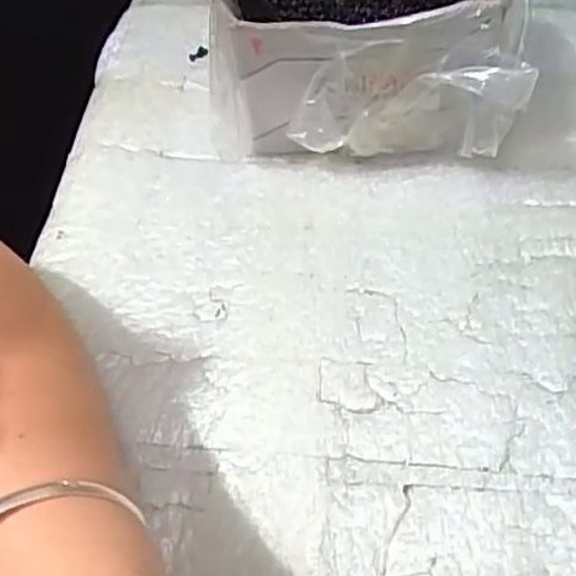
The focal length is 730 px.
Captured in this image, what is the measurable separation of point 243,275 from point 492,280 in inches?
4.28

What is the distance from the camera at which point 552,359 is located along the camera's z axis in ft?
0.945

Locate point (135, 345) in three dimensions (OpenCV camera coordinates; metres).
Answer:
(-0.063, 0.024, 0.309)

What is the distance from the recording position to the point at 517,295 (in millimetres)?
305

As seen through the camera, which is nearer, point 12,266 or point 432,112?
point 12,266

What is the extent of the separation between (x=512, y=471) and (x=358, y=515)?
60mm

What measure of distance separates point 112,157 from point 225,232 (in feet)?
0.246

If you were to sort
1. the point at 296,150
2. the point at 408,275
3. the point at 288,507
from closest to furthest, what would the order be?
1. the point at 288,507
2. the point at 408,275
3. the point at 296,150

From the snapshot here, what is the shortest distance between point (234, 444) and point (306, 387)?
3.6 centimetres

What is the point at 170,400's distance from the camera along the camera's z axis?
0.961 feet

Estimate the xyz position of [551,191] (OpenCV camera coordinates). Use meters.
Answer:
(0.124, -0.046, 0.334)

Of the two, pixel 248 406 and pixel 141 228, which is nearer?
pixel 248 406

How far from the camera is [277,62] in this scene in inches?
12.19

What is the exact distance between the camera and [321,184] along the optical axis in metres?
0.352

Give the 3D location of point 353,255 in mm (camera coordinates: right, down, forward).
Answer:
(29, -15, 323)

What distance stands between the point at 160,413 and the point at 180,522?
0.141 ft

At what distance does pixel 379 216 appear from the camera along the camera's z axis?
0.336 m

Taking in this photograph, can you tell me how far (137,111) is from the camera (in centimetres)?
38.3

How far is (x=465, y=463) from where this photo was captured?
267 millimetres

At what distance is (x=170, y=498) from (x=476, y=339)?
0.442 feet

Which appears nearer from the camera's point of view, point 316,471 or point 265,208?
point 316,471

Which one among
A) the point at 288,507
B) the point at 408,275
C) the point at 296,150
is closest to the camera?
the point at 288,507

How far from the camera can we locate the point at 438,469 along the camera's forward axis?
0.267 metres
